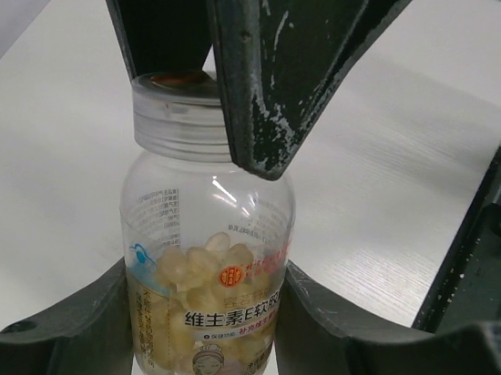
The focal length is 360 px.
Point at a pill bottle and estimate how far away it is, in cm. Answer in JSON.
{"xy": [208, 226], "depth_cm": 9.0}
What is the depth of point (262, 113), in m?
0.072
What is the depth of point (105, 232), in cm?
46.6
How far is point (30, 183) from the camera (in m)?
0.500
